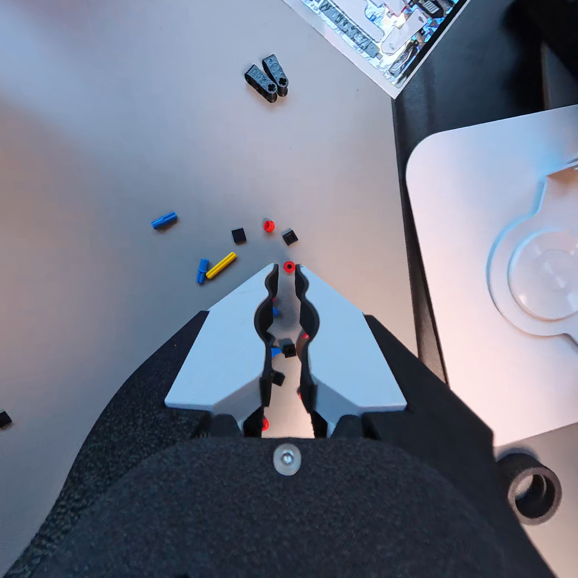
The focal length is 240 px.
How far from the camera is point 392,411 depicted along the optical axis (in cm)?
6.3

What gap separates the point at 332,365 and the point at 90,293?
16.3 cm

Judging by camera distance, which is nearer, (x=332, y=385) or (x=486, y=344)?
(x=332, y=385)

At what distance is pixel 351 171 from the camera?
0.166 metres

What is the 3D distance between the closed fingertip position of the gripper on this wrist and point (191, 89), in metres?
0.131

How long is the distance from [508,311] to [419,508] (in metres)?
0.183

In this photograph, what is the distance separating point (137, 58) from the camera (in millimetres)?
153

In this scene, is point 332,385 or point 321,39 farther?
point 321,39

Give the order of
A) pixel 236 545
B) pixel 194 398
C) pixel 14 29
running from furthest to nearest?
1. pixel 14 29
2. pixel 194 398
3. pixel 236 545

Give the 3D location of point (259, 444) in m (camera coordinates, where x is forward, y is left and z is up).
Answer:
(0.052, 0.006, -0.033)

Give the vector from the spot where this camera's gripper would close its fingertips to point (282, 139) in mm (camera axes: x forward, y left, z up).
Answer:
(10, 5, 86)

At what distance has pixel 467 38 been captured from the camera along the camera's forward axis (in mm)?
170

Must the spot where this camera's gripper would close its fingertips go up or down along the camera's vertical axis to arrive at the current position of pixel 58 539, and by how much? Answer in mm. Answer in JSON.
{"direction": "down", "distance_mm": 58}

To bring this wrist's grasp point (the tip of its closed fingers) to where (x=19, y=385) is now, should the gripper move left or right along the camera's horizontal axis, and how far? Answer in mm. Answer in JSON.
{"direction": "left", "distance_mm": 169}

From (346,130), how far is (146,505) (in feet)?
0.661

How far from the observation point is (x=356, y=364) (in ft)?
0.244

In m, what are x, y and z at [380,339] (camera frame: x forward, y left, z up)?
(0.083, -0.031, -0.017)

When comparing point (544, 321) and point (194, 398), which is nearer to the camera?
point (194, 398)

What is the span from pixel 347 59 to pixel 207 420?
0.732 feet

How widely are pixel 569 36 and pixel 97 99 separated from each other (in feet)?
1.023

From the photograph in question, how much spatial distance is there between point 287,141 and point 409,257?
0.379 ft

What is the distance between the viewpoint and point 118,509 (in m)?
0.043

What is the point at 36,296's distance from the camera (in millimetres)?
152

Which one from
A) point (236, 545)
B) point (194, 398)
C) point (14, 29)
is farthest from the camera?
point (14, 29)

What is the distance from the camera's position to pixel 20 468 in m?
0.154

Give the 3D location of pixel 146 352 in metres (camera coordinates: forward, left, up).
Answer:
(0.159, 0.093, -0.042)

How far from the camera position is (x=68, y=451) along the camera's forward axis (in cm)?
15.6
